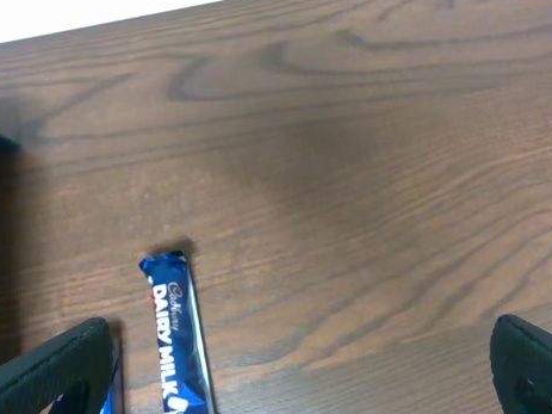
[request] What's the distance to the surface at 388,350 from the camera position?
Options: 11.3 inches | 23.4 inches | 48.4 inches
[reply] 11.3 inches
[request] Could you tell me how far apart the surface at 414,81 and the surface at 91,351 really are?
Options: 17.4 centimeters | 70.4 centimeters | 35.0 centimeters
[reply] 35.0 centimeters
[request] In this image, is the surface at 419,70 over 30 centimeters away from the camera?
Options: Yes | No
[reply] Yes
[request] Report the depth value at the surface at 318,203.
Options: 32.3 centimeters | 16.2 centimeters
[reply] 32.3 centimeters
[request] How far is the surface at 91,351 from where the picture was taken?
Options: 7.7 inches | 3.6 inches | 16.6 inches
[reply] 3.6 inches
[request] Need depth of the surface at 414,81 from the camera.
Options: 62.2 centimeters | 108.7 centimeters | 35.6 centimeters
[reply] 35.6 centimeters
